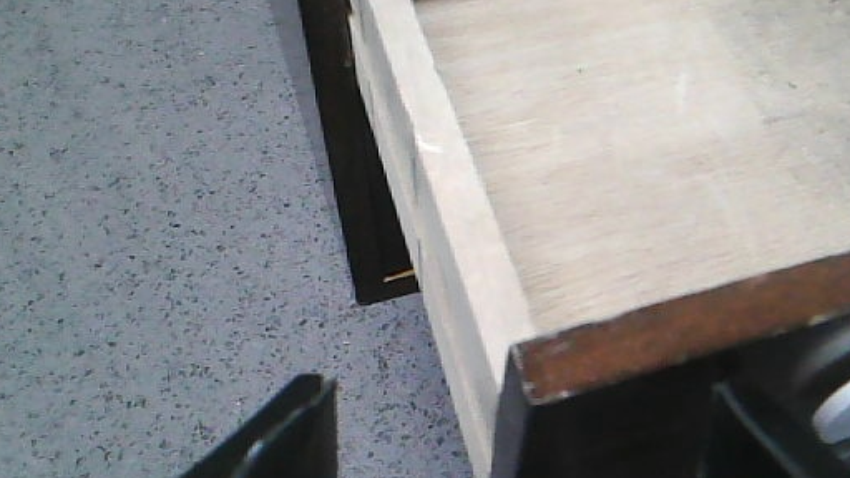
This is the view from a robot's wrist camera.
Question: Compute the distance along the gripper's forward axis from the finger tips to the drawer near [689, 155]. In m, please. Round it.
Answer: About 0.13m, forward only.

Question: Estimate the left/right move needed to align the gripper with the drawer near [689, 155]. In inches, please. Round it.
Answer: 2in right to line up with the drawer near [689, 155].

